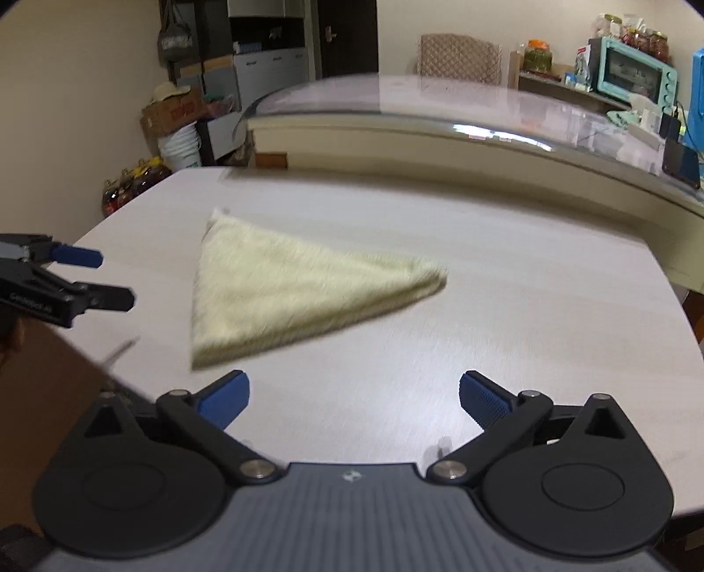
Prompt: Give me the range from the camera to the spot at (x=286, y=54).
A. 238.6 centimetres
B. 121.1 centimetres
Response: A

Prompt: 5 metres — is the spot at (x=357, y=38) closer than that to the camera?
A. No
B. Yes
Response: B

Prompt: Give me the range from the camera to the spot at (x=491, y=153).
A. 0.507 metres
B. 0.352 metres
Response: B

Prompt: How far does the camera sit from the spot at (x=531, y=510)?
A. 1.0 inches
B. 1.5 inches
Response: B

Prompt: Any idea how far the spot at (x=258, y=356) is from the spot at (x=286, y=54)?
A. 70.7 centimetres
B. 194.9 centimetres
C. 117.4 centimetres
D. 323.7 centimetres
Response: D

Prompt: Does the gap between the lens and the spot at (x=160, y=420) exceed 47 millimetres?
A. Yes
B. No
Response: A

